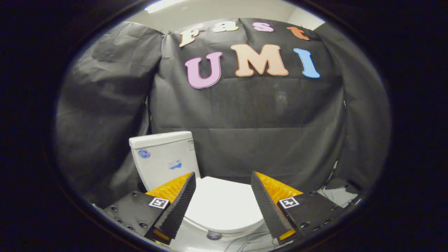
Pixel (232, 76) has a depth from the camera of 25.3 inches.
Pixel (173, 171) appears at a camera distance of 18.6 inches.
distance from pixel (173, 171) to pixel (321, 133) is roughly 36.1 inches
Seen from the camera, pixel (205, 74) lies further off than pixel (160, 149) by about 10.4 inches.
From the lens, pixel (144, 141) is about 14.6 inches away.
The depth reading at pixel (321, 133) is 22.6 inches.
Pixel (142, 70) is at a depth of 23.0 inches.
